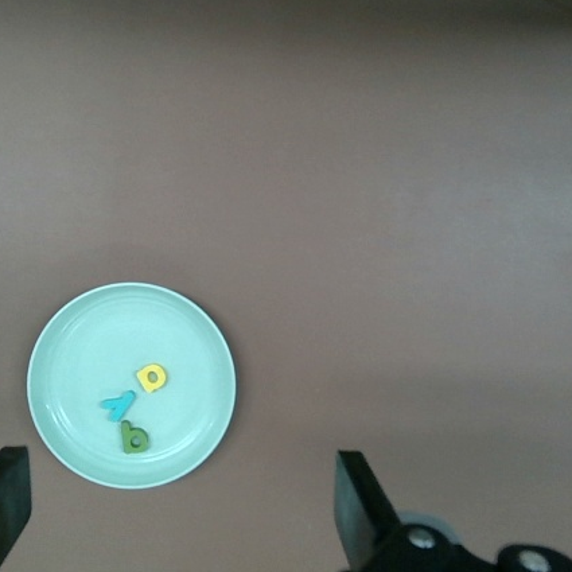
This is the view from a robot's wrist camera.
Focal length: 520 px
Input: Camera view: the green plate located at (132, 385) left or right of the gripper?
A) right
B) left
Output: B)
Input: would 0.2 meters of forward travel leave the gripper short of the green plate
A) Yes
B) No
Output: A)
